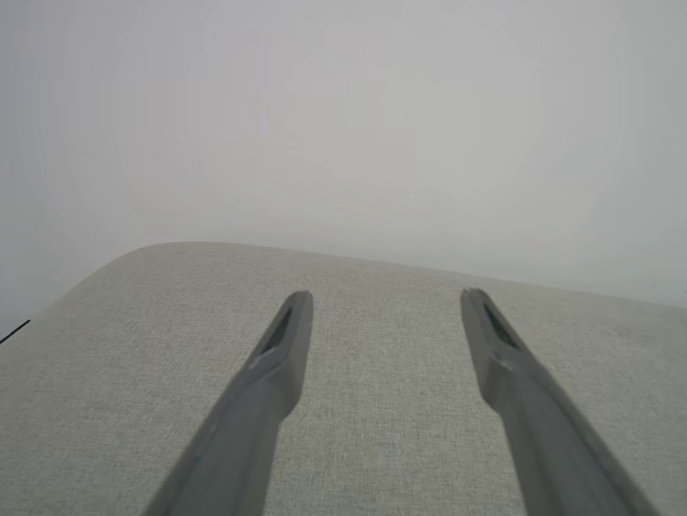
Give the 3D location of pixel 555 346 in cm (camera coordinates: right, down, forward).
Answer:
(19.1, 8.2, 31.9)

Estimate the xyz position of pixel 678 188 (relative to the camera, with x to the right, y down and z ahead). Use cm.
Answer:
(53.5, -11.0, 52.2)

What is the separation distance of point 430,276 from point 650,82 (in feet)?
1.386

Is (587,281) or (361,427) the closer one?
(361,427)

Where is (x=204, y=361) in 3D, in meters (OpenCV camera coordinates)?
(-0.107, 0.079, 0.299)

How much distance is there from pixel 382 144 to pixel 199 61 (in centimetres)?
27.0

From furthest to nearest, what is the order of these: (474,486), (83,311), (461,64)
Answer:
(461,64) → (83,311) → (474,486)

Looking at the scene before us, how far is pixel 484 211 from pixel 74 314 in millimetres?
529

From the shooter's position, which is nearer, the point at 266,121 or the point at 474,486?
the point at 474,486

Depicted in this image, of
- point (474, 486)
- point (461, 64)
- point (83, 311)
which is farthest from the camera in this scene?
point (461, 64)

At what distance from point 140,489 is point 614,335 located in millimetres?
394

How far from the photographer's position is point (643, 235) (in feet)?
1.874

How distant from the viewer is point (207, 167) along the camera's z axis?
0.577 m

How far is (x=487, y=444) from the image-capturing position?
0.789 feet

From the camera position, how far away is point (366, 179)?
1.856 ft

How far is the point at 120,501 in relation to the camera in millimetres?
208

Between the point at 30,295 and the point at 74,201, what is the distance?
0.784 feet

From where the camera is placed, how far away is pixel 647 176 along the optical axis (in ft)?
1.702

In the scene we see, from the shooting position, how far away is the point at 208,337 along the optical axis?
323mm

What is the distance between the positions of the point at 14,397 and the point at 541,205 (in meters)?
0.638

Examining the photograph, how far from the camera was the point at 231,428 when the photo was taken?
2.86 inches

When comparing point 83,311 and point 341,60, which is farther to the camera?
point 341,60

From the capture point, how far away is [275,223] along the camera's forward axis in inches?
24.22
